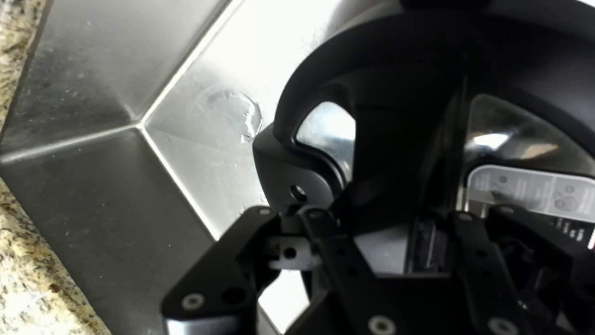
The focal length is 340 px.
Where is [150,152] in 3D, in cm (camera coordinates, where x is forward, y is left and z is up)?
(38.0, 16.6, 1.8)

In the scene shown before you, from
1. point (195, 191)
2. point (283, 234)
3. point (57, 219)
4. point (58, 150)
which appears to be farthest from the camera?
point (195, 191)

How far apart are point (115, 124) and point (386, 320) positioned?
35.8 centimetres

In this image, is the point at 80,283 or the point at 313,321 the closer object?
the point at 313,321

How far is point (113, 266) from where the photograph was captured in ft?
0.983

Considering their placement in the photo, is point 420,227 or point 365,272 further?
point 420,227

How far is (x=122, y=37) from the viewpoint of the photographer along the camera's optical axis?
0.239 m

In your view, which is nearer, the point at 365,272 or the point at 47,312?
the point at 365,272

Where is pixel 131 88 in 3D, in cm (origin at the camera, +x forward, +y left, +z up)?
(31.4, 15.5, 7.4)

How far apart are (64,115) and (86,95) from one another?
0.087 feet

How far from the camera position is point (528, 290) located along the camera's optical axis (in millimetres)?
116

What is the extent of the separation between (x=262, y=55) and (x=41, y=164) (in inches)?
8.44

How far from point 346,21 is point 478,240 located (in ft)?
0.628

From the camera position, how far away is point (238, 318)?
8.2 centimetres

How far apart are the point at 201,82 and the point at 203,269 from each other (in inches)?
10.15

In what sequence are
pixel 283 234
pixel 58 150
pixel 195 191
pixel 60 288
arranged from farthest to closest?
1. pixel 195 191
2. pixel 58 150
3. pixel 60 288
4. pixel 283 234

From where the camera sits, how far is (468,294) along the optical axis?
8.0 centimetres

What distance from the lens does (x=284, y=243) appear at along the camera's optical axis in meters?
0.119

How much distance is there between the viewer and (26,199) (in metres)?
0.277

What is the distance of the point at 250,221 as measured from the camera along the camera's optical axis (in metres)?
0.122

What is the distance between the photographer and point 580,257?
0.102 meters

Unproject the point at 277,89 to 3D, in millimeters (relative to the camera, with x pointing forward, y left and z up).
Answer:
(288, 19, 67)

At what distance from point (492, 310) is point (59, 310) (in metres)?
0.306
